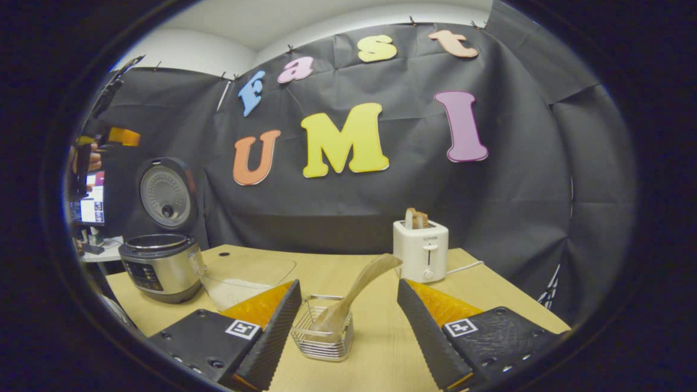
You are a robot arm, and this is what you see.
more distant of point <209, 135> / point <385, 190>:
point <209, 135>
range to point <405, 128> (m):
0.64
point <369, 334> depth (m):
0.26
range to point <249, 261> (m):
0.67
